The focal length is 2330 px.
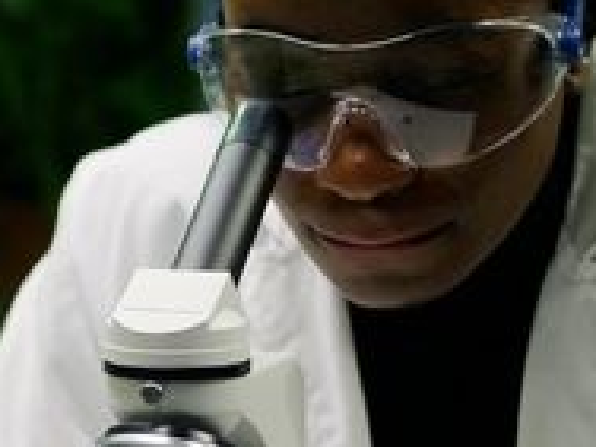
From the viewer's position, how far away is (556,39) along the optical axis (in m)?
1.30

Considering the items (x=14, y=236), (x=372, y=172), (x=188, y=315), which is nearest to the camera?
(x=188, y=315)

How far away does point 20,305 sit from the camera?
65.8 inches

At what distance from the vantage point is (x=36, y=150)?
387cm

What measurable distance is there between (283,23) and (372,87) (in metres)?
0.06

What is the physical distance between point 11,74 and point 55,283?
88.6 inches

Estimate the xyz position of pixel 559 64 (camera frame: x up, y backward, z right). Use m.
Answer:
(0.09, -1.31, 0.14)

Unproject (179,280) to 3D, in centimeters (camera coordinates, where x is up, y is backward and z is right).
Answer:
(-3, -104, -5)

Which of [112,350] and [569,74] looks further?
[569,74]

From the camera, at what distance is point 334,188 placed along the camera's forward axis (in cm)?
129

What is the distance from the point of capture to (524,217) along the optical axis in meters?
1.51

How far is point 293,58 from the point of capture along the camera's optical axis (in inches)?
49.8

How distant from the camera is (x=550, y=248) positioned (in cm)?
151

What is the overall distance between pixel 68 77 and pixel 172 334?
288 cm

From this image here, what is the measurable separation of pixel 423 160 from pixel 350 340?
0.27 metres

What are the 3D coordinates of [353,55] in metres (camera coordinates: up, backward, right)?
(0.09, -1.25, 0.03)

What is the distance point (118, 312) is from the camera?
40.3 inches

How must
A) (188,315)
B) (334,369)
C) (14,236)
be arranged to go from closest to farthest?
(188,315)
(334,369)
(14,236)

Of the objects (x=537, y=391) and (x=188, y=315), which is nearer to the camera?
(x=188, y=315)

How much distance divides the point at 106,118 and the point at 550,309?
246cm

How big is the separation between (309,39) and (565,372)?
0.31 m

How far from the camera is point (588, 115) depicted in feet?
4.91

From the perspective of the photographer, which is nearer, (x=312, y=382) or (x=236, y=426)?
(x=236, y=426)
